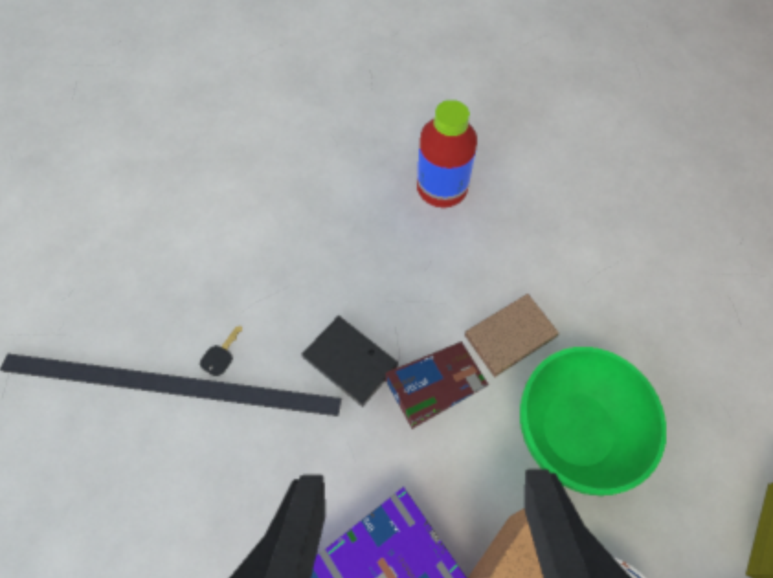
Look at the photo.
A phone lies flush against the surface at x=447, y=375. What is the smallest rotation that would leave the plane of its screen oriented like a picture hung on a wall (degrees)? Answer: 72
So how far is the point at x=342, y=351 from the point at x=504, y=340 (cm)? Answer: 14
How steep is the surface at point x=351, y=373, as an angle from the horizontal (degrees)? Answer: 0
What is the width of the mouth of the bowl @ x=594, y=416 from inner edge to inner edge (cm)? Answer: 10
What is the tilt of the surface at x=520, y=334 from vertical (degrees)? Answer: 90
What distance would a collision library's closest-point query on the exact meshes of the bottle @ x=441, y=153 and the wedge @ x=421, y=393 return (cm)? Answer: 14
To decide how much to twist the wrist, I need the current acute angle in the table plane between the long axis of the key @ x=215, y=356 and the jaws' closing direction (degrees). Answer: 62
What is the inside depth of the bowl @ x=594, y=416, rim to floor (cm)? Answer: 4
